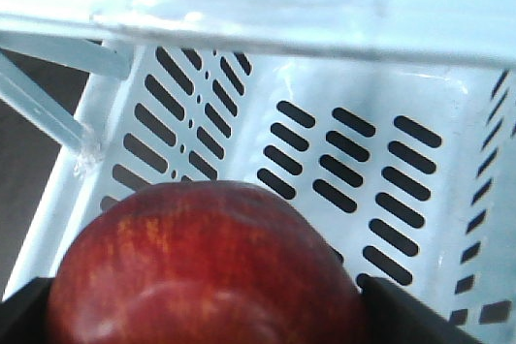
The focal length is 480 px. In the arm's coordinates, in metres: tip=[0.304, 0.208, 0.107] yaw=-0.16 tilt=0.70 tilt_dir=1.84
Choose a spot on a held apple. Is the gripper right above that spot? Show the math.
Held apple: at (206, 310)
Spot straight below the gripper: (210, 316)
Gap right in the picture ≈ 0.005 m
Gap up in the picture ≈ 0.001 m
Picture right, in the arm's axes = (cos(yaw), sin(yaw)) = (cos(-0.16), sin(-0.16)) = (0.987, -0.159)
Picture up, in the arm's axes = (-sin(yaw), cos(yaw)) = (0.159, 0.987)
Move = gap right × picture right + gap up × picture up = 0.005 × (0.987, -0.159) + 0.001 × (0.159, 0.987) = (0.005, 0.000) m
Goal = tip + move = (0.304, 0.208) + (0.005, 0.000) = (0.309, 0.208) m
Distance to move = √(0.005² + 0.000²) = 0.005 m
Lined up (within 0.02 m)? 0.005 < 0.02, so yes
